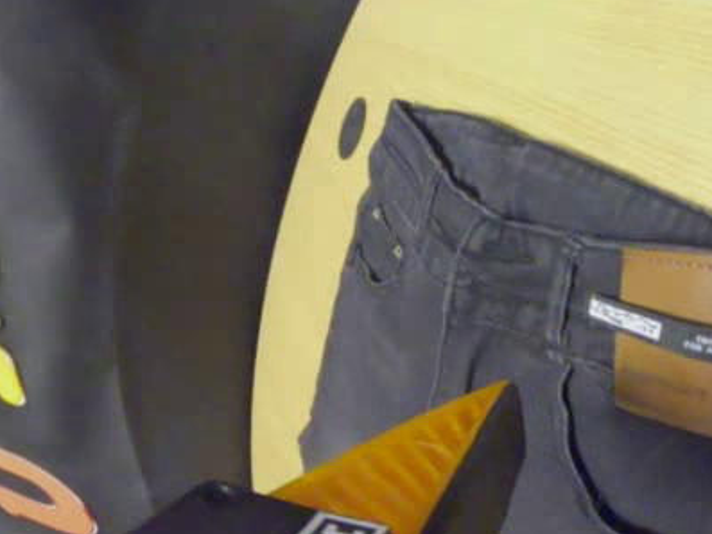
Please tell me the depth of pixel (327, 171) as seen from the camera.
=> Looks like 52.4 cm.
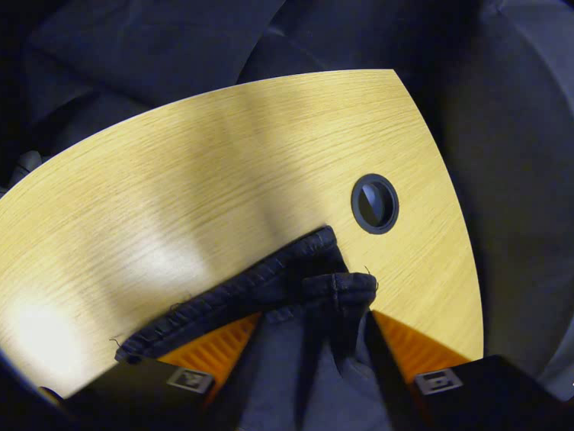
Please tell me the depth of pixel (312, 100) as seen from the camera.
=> Looks like 19.0 cm.
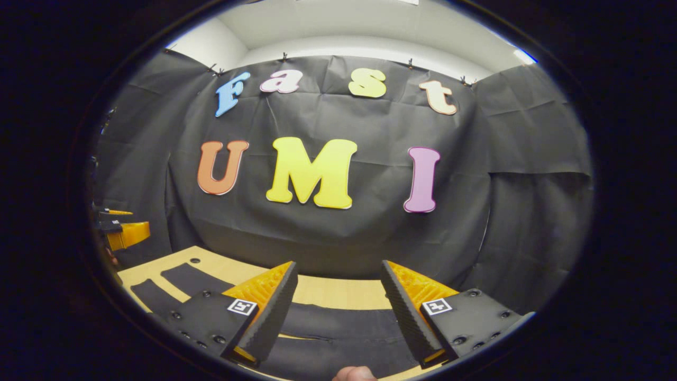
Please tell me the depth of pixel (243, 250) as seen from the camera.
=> Looks like 64.9 cm.
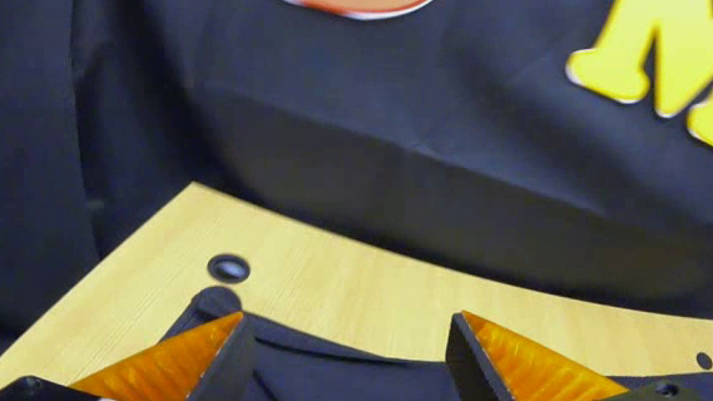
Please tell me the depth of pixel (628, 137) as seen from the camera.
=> Looks like 42.8 cm.
